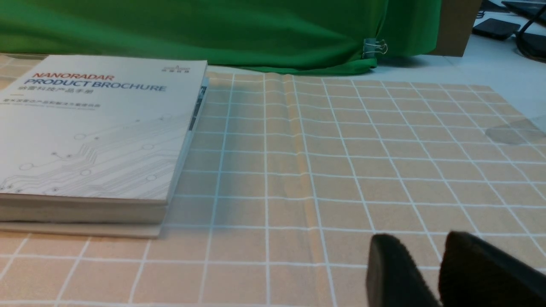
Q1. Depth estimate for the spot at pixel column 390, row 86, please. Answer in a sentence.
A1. The spot at pixel column 390, row 86 has a depth from the camera of 56.5cm.

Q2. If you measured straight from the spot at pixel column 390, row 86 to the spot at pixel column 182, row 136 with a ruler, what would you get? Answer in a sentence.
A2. The 3D distance between the spot at pixel column 390, row 86 and the spot at pixel column 182, row 136 comes to 33.8cm.

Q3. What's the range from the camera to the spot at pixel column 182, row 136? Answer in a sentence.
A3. The spot at pixel column 182, row 136 lies at roughly 35.4cm from the camera.

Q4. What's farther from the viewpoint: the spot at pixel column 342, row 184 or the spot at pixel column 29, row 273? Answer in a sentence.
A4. Of the two, the spot at pixel column 342, row 184 and the spot at pixel column 29, row 273, the farther is the spot at pixel column 342, row 184.

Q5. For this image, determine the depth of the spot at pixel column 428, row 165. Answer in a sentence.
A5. The spot at pixel column 428, row 165 has a depth from the camera of 40.3cm.

